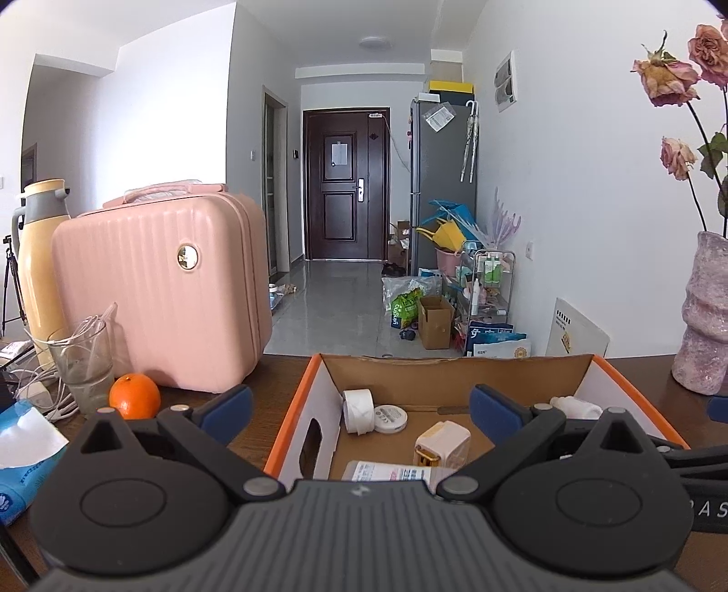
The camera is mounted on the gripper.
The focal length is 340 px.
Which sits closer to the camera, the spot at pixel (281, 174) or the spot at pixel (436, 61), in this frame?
the spot at pixel (436, 61)

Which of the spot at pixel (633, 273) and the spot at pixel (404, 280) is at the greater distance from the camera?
the spot at pixel (404, 280)

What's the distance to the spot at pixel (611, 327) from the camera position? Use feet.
roughly 3.0 feet

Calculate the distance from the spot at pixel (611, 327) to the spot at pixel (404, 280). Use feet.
roughly 6.2 feet

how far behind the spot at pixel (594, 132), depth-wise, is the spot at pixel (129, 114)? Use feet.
roughly 4.2 feet

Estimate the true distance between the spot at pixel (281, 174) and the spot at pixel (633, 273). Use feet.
roughly 12.1 feet

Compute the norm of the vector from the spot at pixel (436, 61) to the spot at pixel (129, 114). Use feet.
roughly 10.1 feet

